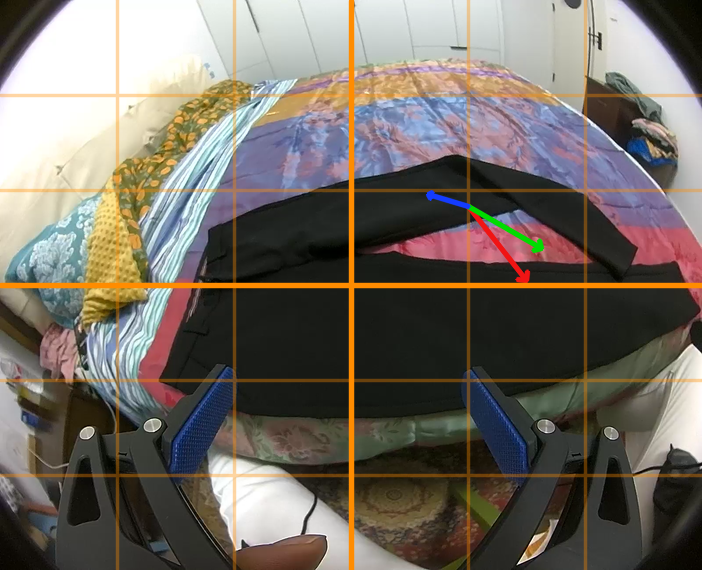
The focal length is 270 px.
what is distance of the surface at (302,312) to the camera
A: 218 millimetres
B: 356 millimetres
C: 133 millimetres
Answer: B
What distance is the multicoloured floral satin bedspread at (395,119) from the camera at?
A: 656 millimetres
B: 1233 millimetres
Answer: A
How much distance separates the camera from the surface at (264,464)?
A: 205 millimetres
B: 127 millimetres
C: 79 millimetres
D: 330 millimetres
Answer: D
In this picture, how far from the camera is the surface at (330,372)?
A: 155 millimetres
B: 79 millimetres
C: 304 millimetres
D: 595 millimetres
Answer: C
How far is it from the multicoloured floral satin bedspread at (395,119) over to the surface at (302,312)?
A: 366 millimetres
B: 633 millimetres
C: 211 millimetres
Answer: B
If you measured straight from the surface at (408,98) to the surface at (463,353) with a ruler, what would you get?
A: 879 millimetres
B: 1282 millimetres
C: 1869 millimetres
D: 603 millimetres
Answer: A
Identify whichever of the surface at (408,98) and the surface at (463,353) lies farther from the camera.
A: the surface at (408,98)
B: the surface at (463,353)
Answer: A
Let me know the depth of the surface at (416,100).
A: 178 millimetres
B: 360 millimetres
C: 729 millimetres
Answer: C
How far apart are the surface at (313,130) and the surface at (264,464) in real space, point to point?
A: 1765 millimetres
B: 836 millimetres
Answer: B
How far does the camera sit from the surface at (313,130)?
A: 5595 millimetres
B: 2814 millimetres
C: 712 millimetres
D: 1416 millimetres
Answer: C
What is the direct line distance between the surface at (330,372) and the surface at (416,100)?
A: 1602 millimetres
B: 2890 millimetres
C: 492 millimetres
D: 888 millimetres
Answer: D
